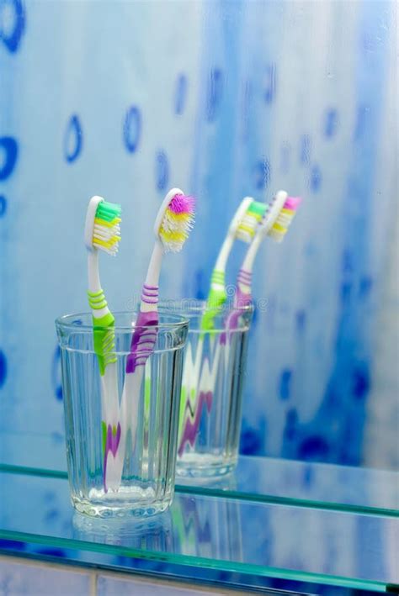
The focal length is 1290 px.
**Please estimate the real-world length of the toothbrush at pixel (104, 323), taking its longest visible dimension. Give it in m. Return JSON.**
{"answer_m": 0.161}

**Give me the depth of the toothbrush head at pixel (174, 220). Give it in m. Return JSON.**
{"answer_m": 0.721}

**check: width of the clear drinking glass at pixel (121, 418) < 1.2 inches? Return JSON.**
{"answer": false}

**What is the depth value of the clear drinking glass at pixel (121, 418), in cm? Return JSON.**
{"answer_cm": 71.5}

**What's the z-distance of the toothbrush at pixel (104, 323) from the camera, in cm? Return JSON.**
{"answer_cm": 71.7}

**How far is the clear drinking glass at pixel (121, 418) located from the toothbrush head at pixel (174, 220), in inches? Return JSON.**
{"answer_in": 4.5}

